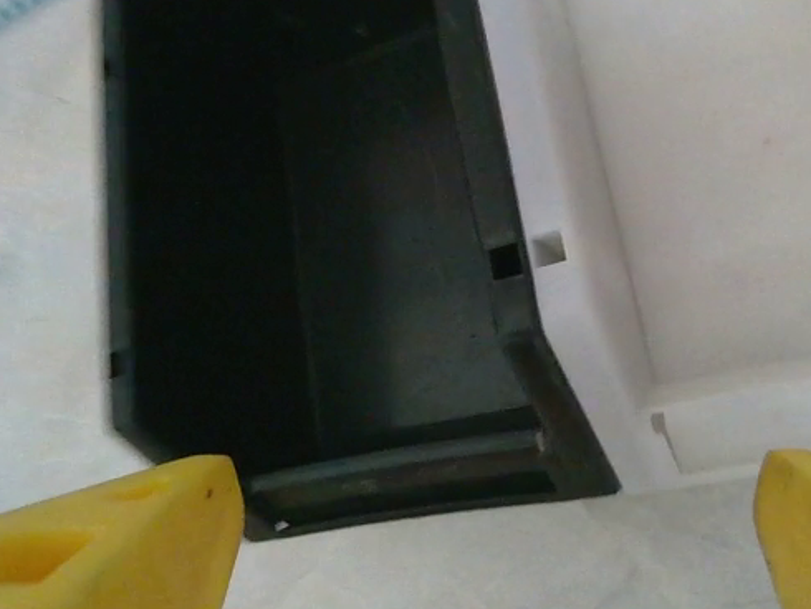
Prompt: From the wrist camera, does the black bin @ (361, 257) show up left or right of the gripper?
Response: Left

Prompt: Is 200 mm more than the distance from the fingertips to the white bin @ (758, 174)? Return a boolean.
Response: True

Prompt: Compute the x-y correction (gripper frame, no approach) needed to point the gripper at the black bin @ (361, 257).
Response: Left: 4.8 cm / down: 3.9 cm

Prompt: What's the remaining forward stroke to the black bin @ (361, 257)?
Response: 14.6 cm

